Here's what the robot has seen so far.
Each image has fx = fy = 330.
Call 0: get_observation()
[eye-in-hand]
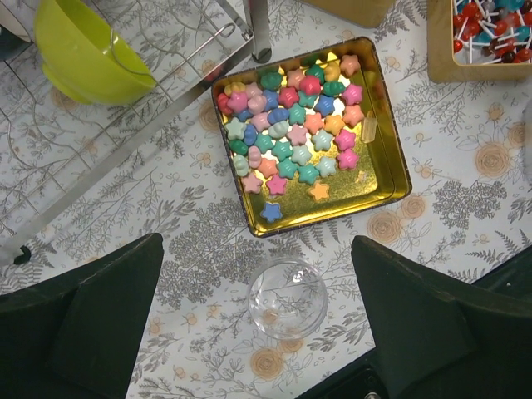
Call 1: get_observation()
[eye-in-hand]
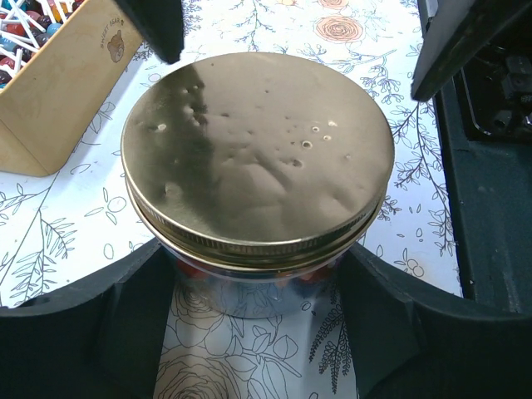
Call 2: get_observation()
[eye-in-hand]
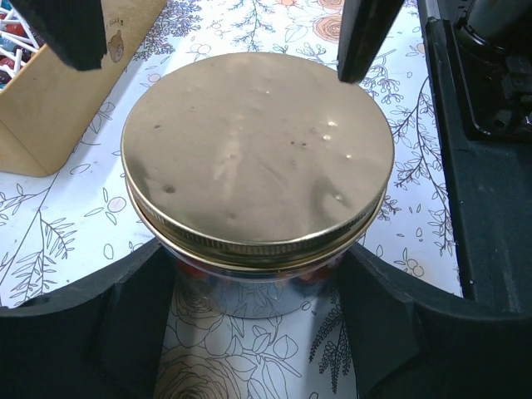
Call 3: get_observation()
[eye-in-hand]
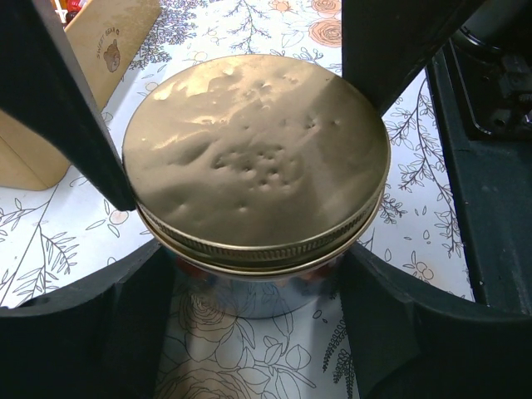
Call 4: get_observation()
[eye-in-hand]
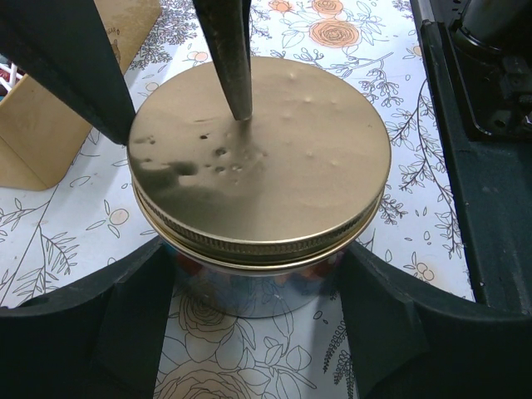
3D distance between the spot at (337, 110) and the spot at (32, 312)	0.10 m
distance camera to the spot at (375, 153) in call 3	0.10 m
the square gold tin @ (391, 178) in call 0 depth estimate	0.36 m
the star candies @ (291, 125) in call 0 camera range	0.37 m
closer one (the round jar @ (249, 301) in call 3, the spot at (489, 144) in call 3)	the round jar @ (249, 301) in call 3
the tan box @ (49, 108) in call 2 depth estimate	0.16 m
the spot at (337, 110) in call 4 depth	0.11 m
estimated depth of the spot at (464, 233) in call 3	0.16 m
